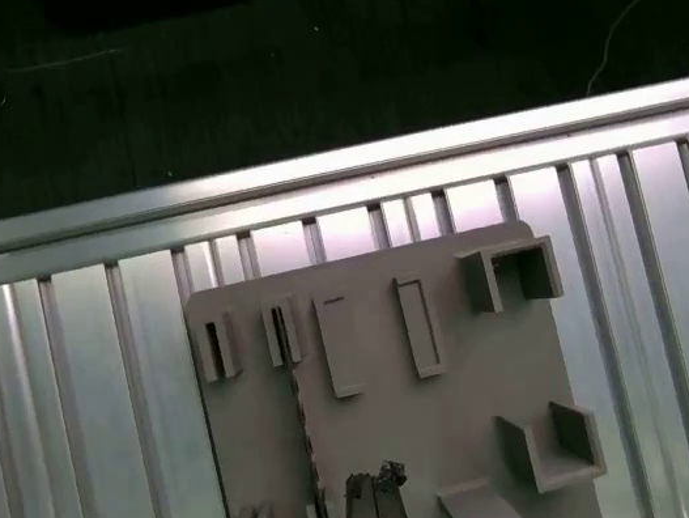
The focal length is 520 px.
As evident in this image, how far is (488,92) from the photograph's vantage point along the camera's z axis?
3.829 feet

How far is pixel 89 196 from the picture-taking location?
3.583 ft

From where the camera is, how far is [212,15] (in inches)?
44.90

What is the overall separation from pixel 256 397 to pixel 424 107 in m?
0.980

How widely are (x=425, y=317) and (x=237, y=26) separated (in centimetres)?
104.6

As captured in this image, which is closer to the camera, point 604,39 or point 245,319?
point 245,319

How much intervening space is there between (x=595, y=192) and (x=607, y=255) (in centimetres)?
3.9

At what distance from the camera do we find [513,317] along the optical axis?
30.3 centimetres

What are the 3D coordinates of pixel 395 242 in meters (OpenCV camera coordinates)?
(0.030, -0.009, 0.309)

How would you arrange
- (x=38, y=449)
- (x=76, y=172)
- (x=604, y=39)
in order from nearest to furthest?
(x=38, y=449)
(x=76, y=172)
(x=604, y=39)

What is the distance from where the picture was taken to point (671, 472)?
30.7cm

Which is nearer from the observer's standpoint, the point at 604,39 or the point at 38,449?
the point at 38,449

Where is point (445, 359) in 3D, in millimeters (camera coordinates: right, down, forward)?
(56, 56, 288)

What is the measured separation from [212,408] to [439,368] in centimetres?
13.0

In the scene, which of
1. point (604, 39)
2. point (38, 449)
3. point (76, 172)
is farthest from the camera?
point (604, 39)

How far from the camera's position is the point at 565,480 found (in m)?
0.259

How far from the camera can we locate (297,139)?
1.127m

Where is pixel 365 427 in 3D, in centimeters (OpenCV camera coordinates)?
(1.2, 9.6, 29.2)

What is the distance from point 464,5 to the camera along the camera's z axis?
1184 millimetres

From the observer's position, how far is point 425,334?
29.0 centimetres

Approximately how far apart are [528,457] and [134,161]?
1.048 m

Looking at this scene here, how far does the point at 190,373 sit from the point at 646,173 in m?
0.302

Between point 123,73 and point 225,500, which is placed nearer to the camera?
point 225,500
